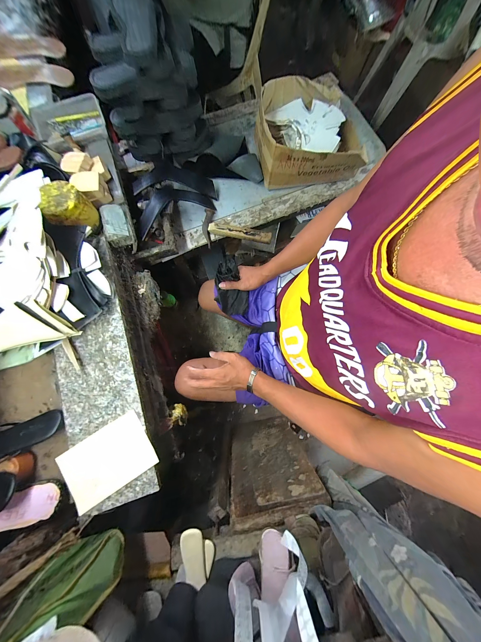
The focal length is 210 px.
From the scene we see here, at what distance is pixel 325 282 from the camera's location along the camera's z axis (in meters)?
0.33

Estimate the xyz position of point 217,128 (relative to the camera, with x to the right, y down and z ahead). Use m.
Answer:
(-0.085, -0.728, 0.806)

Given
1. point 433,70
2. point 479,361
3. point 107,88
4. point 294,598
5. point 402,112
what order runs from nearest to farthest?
point 479,361, point 294,598, point 107,88, point 433,70, point 402,112

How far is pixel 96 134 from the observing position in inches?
22.84

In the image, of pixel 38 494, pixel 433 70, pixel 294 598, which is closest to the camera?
pixel 294 598

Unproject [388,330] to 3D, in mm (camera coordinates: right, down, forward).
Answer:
(145, 10, 209)

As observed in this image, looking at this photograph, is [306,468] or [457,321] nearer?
[457,321]

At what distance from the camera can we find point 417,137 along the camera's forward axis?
0.22 meters

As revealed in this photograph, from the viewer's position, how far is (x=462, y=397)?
158 mm

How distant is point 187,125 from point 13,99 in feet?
1.36

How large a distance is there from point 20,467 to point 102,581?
25.0 cm

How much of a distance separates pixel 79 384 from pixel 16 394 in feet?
0.49

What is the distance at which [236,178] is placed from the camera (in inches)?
29.35

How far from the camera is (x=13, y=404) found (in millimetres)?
449

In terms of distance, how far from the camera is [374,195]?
0.823ft

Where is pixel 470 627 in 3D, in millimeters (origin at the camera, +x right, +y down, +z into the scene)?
(255, 339, 236)

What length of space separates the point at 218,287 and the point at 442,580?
650mm

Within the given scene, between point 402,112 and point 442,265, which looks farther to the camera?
point 402,112

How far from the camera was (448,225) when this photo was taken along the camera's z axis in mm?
168

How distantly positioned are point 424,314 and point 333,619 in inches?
25.12

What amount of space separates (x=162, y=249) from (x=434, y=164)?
589mm

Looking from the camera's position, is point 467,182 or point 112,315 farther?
point 112,315

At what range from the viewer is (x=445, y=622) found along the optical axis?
242mm
